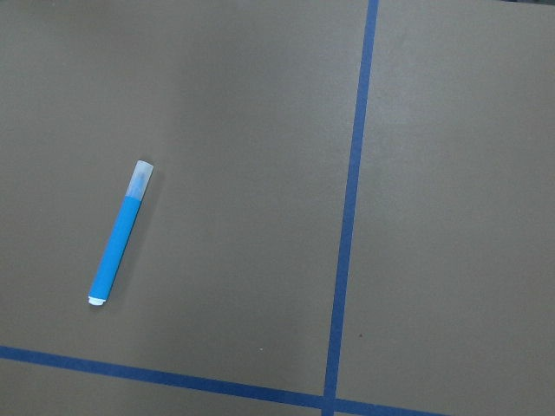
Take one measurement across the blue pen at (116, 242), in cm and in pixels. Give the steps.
Physical size: about 13.3 cm
Edge pixels: (95, 304), (146, 162)
Size in pixels = sqrt((146 - 95)^2 + (304 - 162)^2) = 151 px
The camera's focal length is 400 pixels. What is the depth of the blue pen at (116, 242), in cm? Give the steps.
Distance from the camera = focal length * physical size / size in pixels = 400 * 13.3 / 151 = 35.2 cm
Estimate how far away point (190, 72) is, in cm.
40.3
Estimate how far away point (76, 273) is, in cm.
36.1
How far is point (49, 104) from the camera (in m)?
0.401
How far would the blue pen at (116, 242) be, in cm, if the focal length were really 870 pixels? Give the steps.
Distance from the camera = focal length * physical size / size in pixels = 870 * 13.3 / 151 = 76.6 cm
